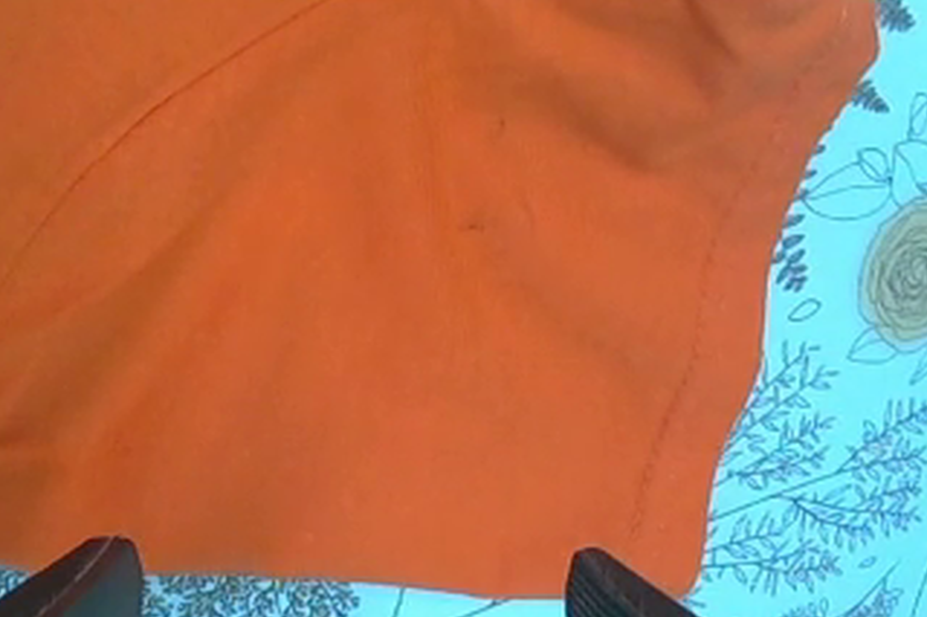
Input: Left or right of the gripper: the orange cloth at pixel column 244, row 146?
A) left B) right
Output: A
